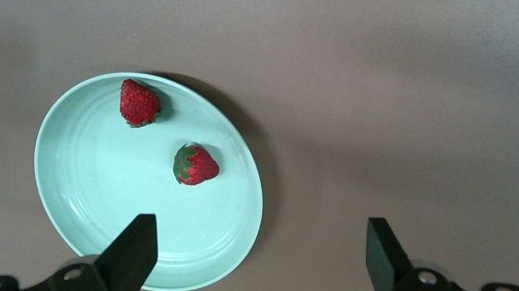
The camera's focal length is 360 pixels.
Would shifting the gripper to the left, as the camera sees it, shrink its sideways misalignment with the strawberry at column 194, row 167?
yes
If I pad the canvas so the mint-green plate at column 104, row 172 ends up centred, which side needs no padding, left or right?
right
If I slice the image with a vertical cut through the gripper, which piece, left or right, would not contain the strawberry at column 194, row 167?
right
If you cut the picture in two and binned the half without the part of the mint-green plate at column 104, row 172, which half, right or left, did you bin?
right
